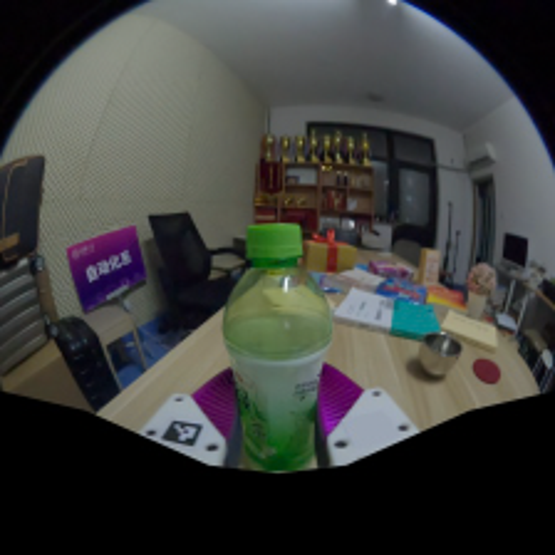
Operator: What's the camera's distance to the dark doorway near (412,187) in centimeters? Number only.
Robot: 272
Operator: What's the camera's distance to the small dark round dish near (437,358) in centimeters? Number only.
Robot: 24
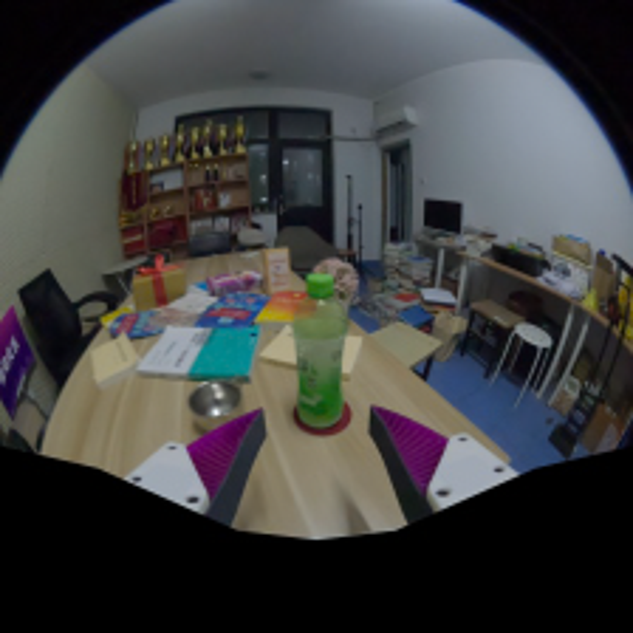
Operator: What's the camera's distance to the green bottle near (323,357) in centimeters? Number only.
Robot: 26
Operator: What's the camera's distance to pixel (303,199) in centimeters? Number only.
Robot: 319
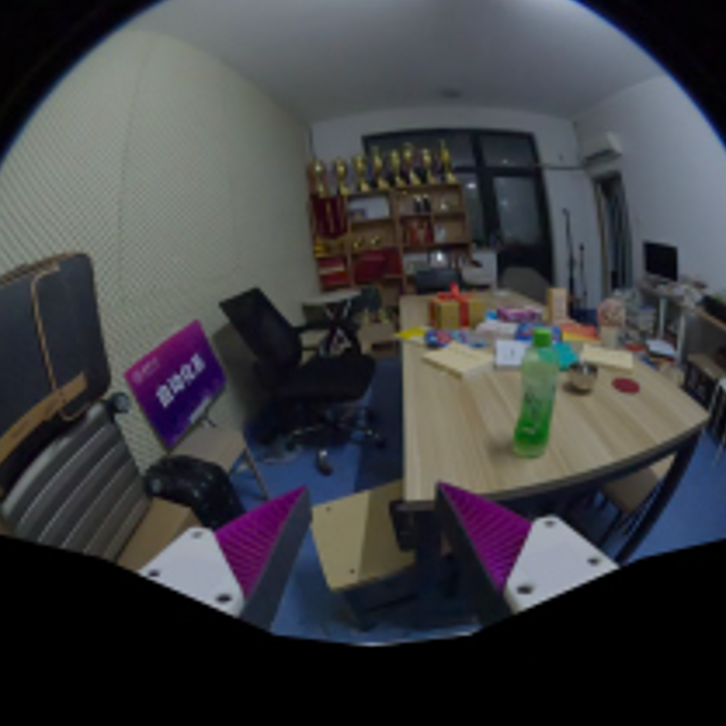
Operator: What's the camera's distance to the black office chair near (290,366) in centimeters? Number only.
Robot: 177
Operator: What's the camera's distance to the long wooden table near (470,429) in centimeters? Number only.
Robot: 56
